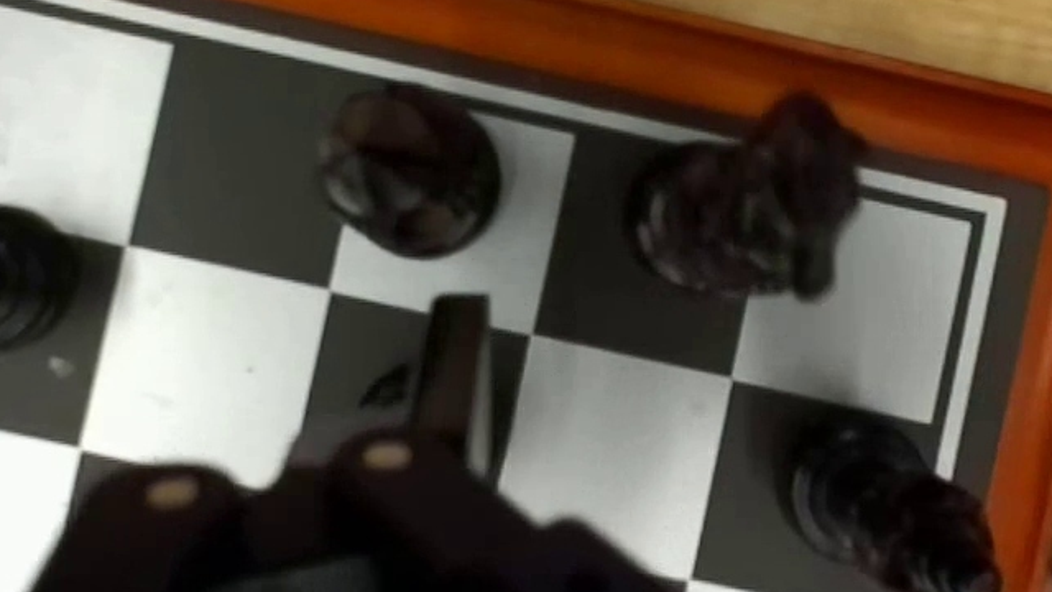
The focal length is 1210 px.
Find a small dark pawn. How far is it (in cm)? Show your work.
Pixel: (895, 520)
Endpoints: (868, 574), (928, 466)
Size in the image = sqrt((928 - 868)**2 + (574 - 466)**2) = 124 px
Actual size ~ 1.9 cm
Distance = focal length * actual size / size in the image = 1210 * 1.9 / 124 = 18.5 cm
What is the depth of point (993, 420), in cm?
23.3
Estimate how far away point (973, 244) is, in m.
0.23
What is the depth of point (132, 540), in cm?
10.1
